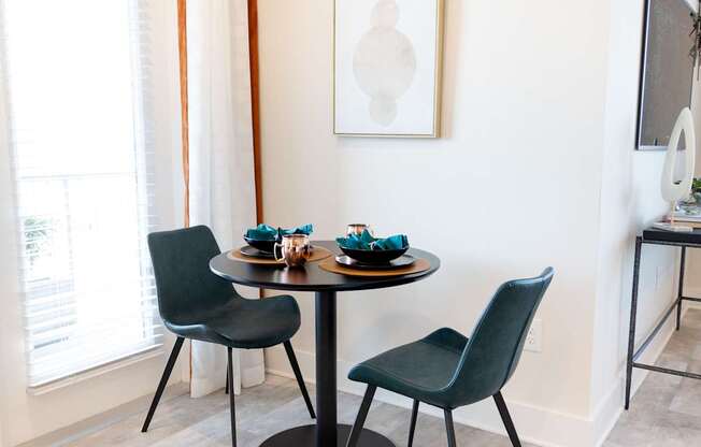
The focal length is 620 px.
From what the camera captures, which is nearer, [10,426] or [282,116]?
[10,426]

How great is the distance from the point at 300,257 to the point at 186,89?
1.09m

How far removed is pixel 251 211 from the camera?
2.88 metres

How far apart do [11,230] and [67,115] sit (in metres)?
0.48

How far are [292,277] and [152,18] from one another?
1.48 m

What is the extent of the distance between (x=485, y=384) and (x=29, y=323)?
1.66 m

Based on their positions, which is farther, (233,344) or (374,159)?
(374,159)

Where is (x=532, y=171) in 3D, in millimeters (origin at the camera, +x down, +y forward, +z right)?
(-192, 2281, 670)

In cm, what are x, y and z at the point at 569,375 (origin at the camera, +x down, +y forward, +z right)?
(56, 230, 81)

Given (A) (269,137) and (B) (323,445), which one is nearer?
(B) (323,445)

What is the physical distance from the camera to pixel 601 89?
2119 millimetres

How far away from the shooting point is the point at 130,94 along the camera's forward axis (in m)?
2.61

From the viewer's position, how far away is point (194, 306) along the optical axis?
8.21 ft

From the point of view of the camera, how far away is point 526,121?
227cm

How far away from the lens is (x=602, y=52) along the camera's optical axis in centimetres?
210

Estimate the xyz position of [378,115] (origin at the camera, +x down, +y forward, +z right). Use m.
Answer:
(-0.45, 2.57, 0.12)

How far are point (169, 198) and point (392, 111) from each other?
1.08 meters

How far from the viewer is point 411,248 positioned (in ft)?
7.86

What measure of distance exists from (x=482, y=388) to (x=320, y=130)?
1.48 m

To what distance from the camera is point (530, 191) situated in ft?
7.53

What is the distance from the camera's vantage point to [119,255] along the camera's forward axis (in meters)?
2.59
